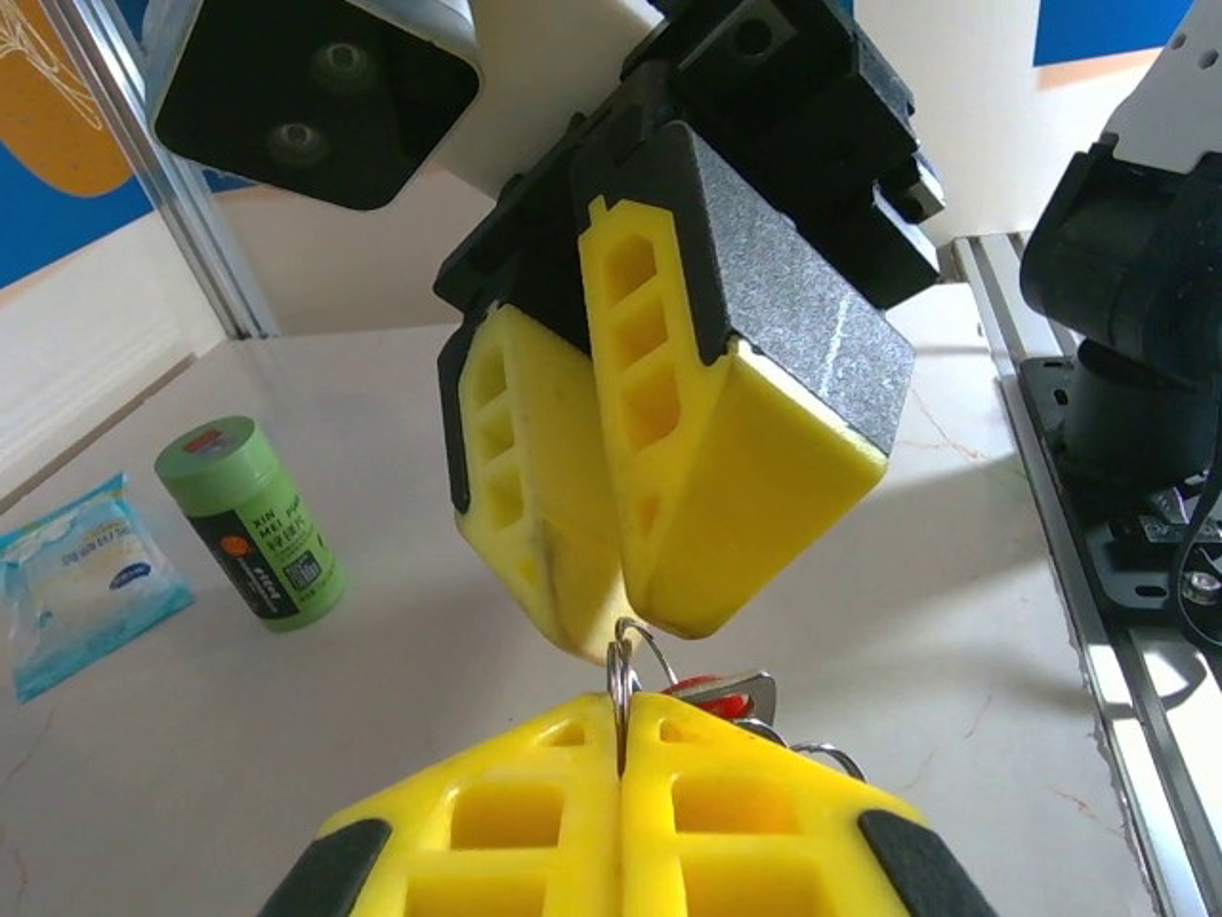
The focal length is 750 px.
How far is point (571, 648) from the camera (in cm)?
11.4
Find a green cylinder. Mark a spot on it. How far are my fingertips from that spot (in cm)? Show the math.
Where the fingertips would meet: at (624, 737), depth ≈ 9.4 cm
Green cylinder: at (222, 472), depth ≈ 34.2 cm
Ahead = object depth − fingertip depth = 34.2 − 9.4 = 24.8 cm
Right of the fingertips ≈ -18.0 cm
Down from the fingertips ≈ -2.8 cm
Straight-line distance = √(ahead² + right² + down²) = √(24.8² + (-18.0)² + (-2.8)²) = 30.8 cm
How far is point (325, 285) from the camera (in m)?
0.798
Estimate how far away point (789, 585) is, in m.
0.354
